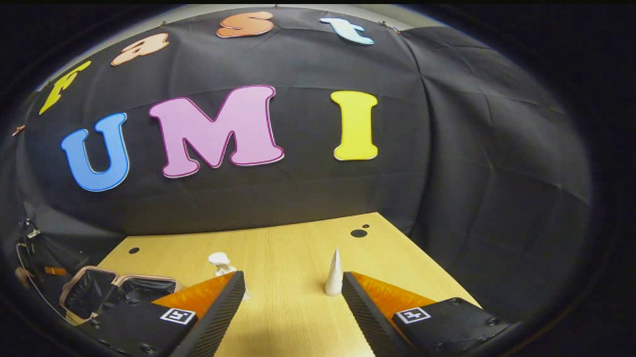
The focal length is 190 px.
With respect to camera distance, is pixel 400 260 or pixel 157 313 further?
pixel 400 260

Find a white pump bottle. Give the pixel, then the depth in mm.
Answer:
[222, 264], 286 mm

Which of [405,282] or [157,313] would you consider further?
[405,282]

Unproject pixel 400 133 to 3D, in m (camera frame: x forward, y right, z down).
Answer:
(0.671, 0.327, -0.212)

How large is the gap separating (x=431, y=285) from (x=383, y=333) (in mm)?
469

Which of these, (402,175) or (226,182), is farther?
(402,175)

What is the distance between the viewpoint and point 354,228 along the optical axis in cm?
66.3

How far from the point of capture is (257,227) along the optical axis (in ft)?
2.12

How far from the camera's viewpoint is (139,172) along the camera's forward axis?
0.41m

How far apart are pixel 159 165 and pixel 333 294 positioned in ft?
2.14

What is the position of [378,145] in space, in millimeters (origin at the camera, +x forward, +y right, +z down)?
(661, 222, -143)

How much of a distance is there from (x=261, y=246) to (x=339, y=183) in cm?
35.8

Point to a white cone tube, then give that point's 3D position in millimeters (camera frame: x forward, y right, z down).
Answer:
(333, 273), at (343, 39, 215)

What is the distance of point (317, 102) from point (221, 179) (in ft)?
1.31

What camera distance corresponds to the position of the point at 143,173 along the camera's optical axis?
423 mm

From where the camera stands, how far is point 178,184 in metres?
0.49

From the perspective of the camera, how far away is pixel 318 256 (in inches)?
20.18

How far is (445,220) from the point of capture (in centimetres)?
69.7

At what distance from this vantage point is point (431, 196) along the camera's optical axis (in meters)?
0.78
